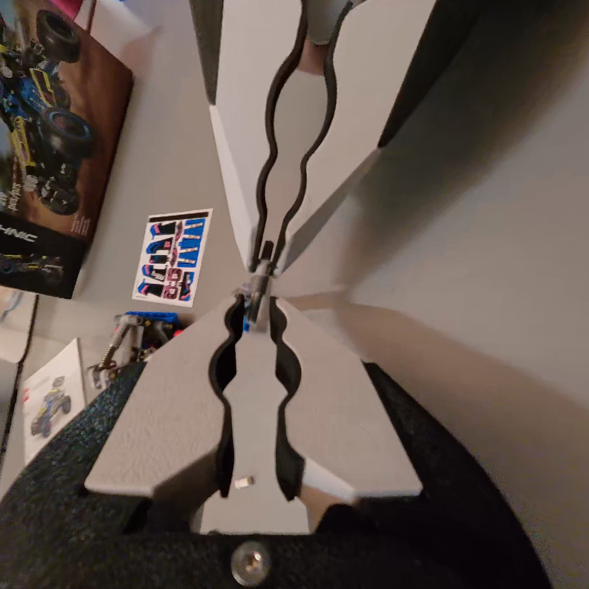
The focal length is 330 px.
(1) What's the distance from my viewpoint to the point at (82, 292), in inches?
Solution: about 13.7in
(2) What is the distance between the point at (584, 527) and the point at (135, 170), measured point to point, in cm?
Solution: about 40.0cm
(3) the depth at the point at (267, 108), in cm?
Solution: about 12.5cm
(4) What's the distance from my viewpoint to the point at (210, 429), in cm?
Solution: about 7.1cm
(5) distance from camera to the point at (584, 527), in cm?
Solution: about 12.3cm
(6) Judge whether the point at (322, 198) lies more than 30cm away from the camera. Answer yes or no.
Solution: no
